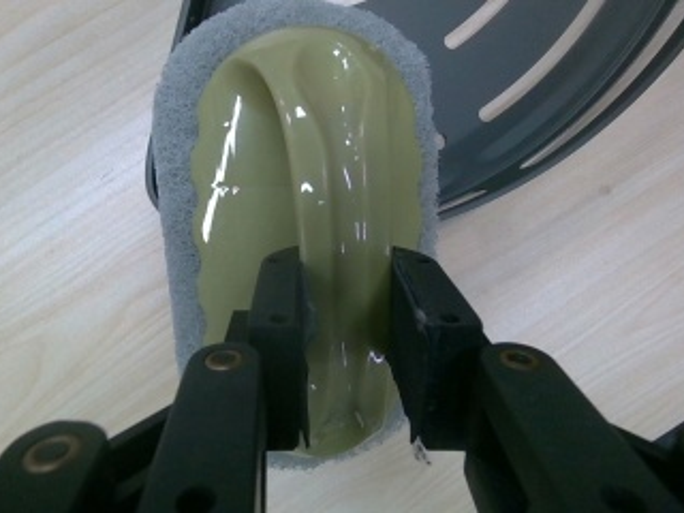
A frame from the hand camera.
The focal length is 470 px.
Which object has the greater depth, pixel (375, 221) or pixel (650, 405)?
pixel (650, 405)

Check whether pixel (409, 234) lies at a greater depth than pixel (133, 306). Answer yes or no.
no

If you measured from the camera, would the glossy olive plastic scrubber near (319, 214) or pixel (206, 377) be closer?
pixel (206, 377)

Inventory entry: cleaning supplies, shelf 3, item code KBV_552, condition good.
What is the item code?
The item code is KBV_552.

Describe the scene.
A black two-jawed gripper is closed around the raised handle of a glossy olive-green scrubber with a grey sponge-like base. Behind it, at the top, is a dark grey-blue slotted item with a curved rim. Everything is on a pale surface with a wood-grain pattern.

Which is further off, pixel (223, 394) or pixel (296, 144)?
pixel (296, 144)

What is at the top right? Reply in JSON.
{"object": "dark grey-blue slotted item with a curved rim"}

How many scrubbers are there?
There is one scrubber.

